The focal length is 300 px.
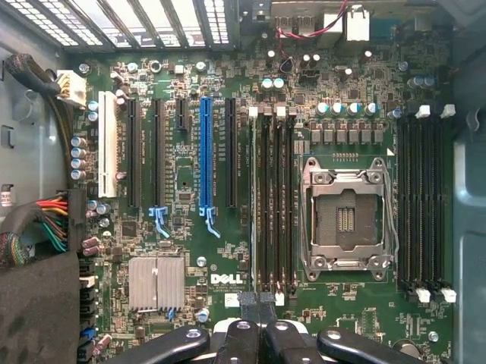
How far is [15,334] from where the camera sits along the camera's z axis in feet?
0.549

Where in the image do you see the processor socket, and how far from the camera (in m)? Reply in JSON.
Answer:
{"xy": [346, 216], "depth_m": 0.250}

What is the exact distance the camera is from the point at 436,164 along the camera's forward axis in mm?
249

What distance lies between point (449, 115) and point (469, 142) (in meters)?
0.028

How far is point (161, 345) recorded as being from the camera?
0.263 feet

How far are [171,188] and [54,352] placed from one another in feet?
0.460

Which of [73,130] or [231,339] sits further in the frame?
[73,130]

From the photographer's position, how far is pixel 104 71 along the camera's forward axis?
10.04 inches

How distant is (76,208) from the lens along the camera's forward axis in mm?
237

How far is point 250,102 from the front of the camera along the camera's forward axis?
0.254 metres

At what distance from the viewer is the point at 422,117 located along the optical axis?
23.8 centimetres

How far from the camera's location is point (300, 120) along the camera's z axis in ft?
0.830

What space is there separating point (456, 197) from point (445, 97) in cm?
8.5

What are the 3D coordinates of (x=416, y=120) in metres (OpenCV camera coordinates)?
(0.143, -0.054, 0.244)

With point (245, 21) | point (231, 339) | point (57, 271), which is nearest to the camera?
point (231, 339)

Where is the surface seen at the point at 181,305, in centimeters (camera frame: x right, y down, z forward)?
(-5.1, 9.9, 24.7)

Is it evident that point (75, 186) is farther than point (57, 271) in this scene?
Yes

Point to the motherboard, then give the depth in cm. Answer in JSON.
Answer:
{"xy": [187, 254], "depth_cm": 25.3}

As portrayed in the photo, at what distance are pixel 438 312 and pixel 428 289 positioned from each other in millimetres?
30
